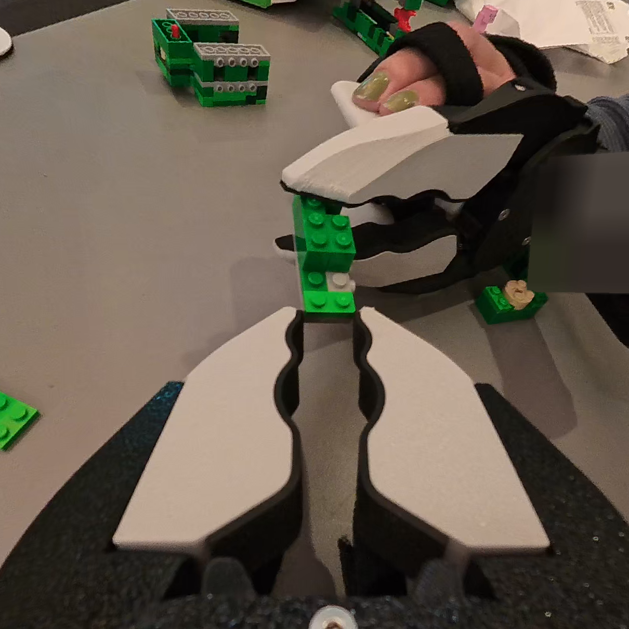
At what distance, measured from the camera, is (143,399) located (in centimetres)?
16.5

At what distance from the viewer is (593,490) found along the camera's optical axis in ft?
0.224

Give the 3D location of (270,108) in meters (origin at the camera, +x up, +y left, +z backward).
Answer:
(0.151, 0.032, -0.323)

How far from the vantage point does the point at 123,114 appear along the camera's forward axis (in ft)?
0.917

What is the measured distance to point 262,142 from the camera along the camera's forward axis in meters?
0.293

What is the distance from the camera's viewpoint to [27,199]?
0.218 m

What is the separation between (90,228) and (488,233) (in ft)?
0.632

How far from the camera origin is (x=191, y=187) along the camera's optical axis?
9.80 inches

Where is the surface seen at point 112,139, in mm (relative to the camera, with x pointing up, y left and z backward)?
(103, 120, -262)

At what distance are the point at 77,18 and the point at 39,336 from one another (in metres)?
0.298

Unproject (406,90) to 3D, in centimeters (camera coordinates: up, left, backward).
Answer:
(7.8, -3.3, -15.1)

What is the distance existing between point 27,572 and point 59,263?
17.0 centimetres

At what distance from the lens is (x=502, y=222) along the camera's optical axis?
0.629 feet

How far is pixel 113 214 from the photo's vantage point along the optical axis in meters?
0.224

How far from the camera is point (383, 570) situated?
0.142 m
